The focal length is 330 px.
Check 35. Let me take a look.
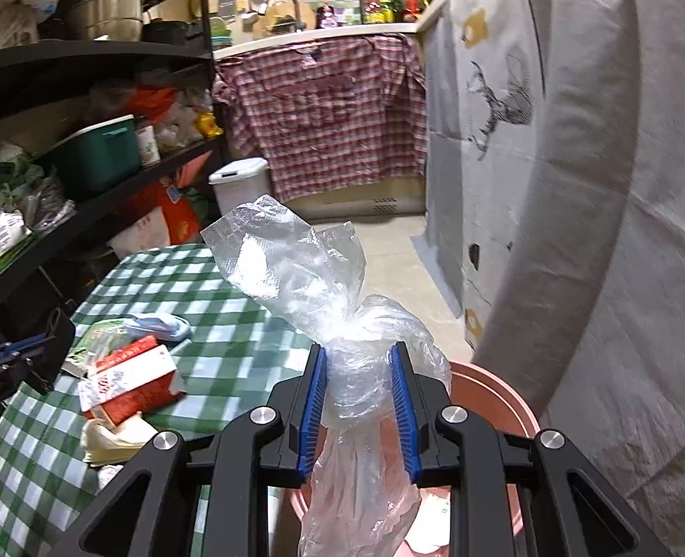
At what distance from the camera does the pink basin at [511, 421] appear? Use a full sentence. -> The picture puts the pink basin at [511, 421] at a depth of 29.2 cm.
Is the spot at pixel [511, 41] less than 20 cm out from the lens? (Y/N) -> N
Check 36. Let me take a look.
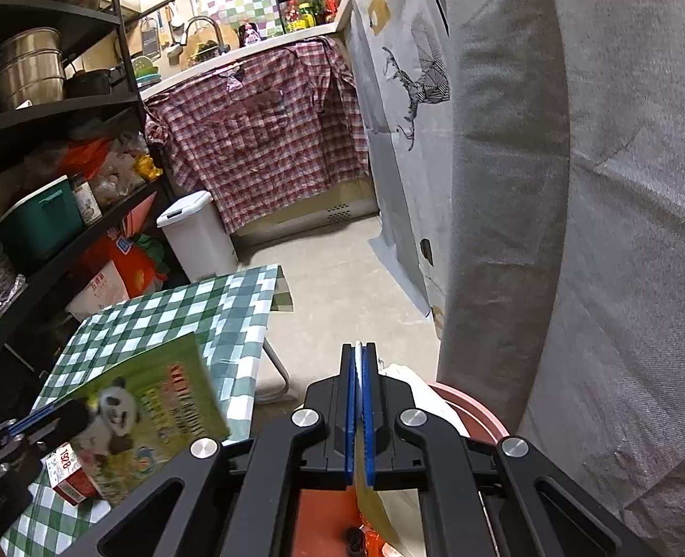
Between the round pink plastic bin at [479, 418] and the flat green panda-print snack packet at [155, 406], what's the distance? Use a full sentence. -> A straight line from the round pink plastic bin at [479, 418] to the flat green panda-print snack packet at [155, 406] would be 27.4 cm long.
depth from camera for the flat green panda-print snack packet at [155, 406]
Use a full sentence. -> From where the picture was taken, the flat green panda-print snack packet at [155, 406] is about 17.6 cm away.
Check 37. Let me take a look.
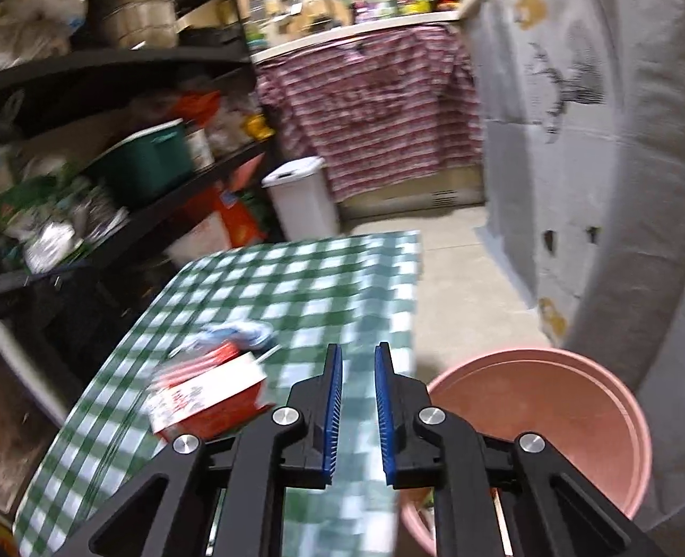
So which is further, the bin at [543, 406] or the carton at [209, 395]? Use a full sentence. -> Of the two, the bin at [543, 406] and the carton at [209, 395], the farther is the bin.
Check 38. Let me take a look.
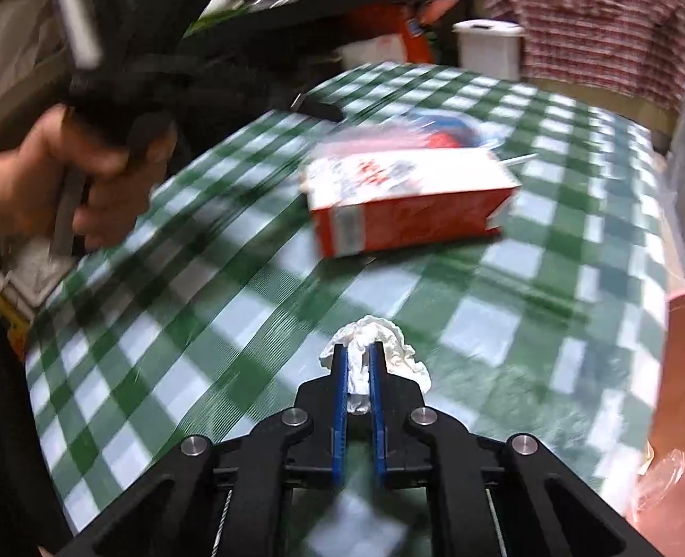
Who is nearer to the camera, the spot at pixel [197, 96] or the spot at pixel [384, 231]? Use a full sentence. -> Of the spot at pixel [197, 96] and the spot at pixel [384, 231], the shallower in depth is the spot at pixel [197, 96].
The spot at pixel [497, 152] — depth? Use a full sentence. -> The range from the camera to the spot at pixel [497, 152] is 25.5 cm.
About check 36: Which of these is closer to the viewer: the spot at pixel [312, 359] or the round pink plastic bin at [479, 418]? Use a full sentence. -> Of the round pink plastic bin at [479, 418] and the spot at pixel [312, 359], the one nearer the lens is the round pink plastic bin at [479, 418].
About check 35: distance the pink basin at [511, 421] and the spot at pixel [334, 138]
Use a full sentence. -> The pink basin at [511, 421] and the spot at pixel [334, 138] sit about 116.1 cm from each other.
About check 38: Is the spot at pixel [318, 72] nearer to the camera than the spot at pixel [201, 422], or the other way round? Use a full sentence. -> Comparing the spot at pixel [201, 422] with the spot at pixel [318, 72], the nearer to the camera is the spot at pixel [201, 422].
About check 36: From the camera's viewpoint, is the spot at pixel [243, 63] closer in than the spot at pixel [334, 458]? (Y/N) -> N
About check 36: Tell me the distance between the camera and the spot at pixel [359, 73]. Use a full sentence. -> The distance between the lens and the spot at pixel [359, 73] is 83.8 cm.
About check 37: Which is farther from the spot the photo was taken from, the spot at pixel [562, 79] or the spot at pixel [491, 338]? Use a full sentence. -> Comparing the spot at pixel [491, 338] and the spot at pixel [562, 79], the more distant object is the spot at pixel [491, 338].
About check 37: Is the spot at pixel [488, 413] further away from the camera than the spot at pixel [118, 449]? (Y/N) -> Y
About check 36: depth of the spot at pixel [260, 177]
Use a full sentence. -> In camera coordinates, the spot at pixel [260, 177] has a depth of 119.3 cm.
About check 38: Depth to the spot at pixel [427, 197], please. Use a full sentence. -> Along the camera's viewing axis, the spot at pixel [427, 197] is 16.5 cm out.
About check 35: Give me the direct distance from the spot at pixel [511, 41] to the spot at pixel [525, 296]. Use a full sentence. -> The spot at pixel [511, 41] and the spot at pixel [525, 296] sit about 35.1 cm from each other.
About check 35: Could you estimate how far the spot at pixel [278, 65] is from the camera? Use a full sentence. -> Seen from the camera, the spot at pixel [278, 65] lies at a depth of 104.2 cm.
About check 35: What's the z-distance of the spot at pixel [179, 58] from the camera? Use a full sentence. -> The range from the camera to the spot at pixel [179, 58] is 83.9 cm.
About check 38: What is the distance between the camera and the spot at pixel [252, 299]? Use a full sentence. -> The distance from the camera to the spot at pixel [252, 299] is 19.5 cm.
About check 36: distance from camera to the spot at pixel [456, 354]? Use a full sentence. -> From the look of it, the spot at pixel [456, 354] is 39.2 cm from the camera.
